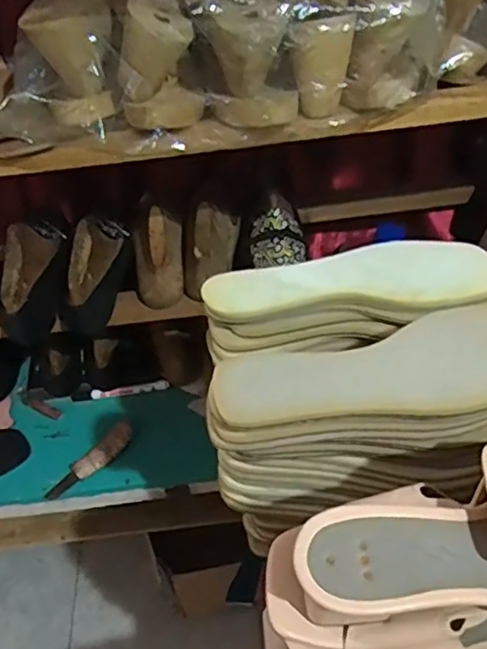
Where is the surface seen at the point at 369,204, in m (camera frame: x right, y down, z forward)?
(0.180, -0.172, 0.894)

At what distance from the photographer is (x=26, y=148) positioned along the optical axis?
1.809ft

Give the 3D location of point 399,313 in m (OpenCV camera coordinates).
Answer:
(0.124, -0.008, 0.496)

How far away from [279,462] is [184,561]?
2.671ft

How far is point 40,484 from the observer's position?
80.0 cm

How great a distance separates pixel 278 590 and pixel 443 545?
104 millimetres

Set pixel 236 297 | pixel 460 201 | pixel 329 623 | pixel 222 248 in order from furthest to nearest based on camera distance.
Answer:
pixel 460 201, pixel 222 248, pixel 236 297, pixel 329 623

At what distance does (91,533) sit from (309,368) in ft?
3.006

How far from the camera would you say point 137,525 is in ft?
3.857

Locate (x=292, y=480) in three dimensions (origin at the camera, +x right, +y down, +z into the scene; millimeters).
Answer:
(40, 130, 502)

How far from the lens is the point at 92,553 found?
131.2 cm

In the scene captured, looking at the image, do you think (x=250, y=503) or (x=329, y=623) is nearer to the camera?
(x=329, y=623)

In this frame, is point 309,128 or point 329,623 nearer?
point 329,623

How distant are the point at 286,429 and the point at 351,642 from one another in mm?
133

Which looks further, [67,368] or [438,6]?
[67,368]

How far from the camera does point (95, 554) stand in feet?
4.305

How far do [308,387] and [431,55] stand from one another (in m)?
0.325

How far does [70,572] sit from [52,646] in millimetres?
152

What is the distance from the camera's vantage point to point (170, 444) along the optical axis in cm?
82.4

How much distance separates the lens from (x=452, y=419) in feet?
1.354

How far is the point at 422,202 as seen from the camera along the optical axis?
89.7 cm

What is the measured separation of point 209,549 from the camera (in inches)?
46.48

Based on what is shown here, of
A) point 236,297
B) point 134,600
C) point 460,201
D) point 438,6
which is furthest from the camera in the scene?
point 134,600
